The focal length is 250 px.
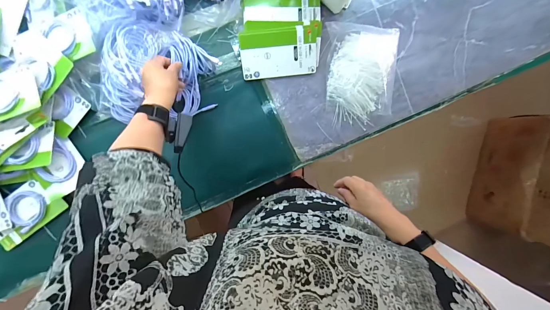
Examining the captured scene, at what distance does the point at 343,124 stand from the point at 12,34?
78.7cm

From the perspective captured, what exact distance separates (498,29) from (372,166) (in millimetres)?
1543

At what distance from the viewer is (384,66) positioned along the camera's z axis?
63.7 centimetres

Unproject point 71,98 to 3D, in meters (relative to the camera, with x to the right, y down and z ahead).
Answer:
(-0.465, -0.128, 0.573)

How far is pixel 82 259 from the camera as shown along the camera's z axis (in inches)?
7.69

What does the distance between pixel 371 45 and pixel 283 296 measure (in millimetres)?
653

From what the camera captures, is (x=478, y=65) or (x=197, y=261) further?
(x=478, y=65)

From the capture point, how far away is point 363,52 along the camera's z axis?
25.35 inches

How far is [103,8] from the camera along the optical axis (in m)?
0.511

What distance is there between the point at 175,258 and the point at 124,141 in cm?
24.5

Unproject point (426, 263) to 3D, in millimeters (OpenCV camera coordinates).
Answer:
(141, 101, 232)

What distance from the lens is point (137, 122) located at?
40.8cm

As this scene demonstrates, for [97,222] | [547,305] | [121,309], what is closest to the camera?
[121,309]

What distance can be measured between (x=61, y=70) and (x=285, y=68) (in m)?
0.488

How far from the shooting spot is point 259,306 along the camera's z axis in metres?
0.190

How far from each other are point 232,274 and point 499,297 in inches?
41.54

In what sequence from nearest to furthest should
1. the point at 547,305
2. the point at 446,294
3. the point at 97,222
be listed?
the point at 446,294
the point at 97,222
the point at 547,305

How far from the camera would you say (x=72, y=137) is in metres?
0.592

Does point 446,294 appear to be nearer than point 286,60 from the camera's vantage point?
Yes

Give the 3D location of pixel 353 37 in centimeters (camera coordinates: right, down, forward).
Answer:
(19.7, -29.4, 62.8)

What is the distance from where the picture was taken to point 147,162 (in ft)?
1.030

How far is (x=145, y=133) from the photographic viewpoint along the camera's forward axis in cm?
40.3
